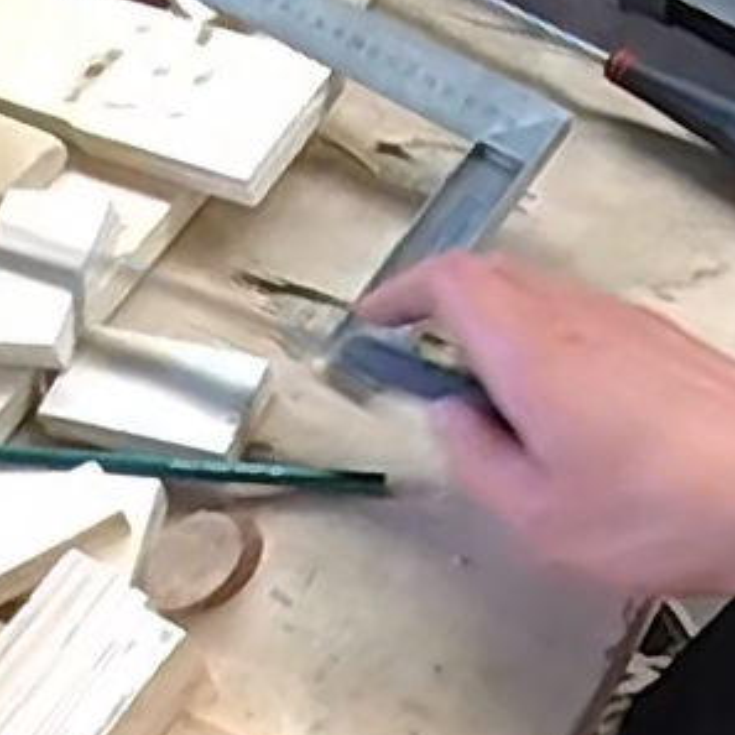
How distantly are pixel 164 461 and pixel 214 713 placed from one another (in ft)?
0.310

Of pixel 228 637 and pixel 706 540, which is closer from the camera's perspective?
pixel 706 540

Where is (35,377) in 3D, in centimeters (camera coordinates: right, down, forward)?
(-11.6, 0.4, 52.8)

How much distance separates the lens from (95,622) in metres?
0.430

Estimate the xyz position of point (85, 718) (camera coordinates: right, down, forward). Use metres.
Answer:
(-0.077, 0.097, 0.412)

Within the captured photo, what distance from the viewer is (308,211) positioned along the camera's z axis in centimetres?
58.0

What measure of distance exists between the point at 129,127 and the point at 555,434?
0.847ft

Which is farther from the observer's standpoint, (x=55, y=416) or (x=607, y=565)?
(x=55, y=416)

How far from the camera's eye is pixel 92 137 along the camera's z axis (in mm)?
589

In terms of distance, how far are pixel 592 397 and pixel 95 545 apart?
176 mm

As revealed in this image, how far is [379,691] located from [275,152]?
0.725ft

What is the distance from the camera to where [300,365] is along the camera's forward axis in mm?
533

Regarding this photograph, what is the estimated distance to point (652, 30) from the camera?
0.610m

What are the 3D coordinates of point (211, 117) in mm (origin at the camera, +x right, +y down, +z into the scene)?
(-60, -97, 579)

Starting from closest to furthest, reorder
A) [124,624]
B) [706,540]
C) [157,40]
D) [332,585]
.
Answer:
[706,540] < [124,624] < [332,585] < [157,40]

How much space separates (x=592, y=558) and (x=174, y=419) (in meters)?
0.176

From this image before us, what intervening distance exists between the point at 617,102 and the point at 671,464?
0.250m

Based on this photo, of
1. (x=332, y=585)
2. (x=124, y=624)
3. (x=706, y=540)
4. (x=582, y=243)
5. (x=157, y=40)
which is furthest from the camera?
(x=157, y=40)

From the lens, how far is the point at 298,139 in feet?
1.890

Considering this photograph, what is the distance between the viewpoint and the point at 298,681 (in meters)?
0.459

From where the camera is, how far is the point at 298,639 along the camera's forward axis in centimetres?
46.8

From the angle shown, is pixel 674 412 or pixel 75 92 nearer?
pixel 674 412

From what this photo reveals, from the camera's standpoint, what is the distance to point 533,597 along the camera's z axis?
0.464 m
